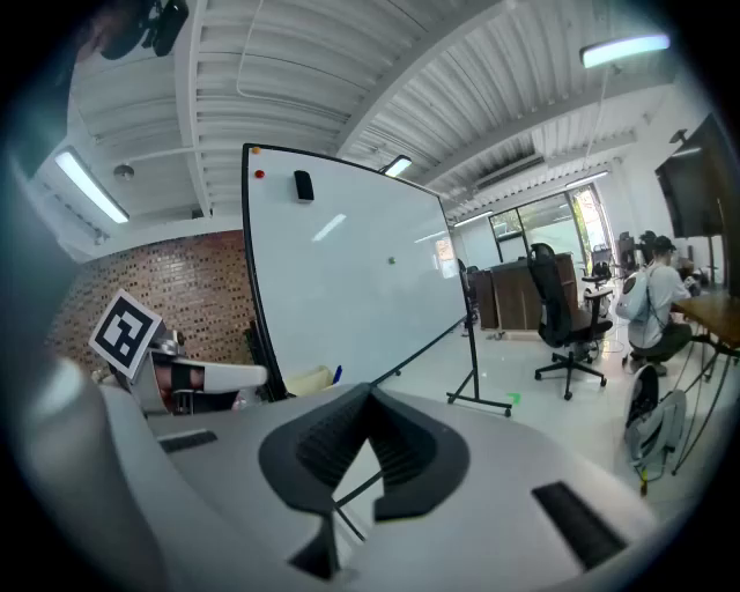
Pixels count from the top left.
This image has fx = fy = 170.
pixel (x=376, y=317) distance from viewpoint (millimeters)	661
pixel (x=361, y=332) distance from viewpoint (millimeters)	609
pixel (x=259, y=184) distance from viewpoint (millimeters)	447
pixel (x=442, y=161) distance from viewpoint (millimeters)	2358
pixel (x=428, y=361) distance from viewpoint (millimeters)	2402
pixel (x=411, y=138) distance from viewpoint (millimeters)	1819
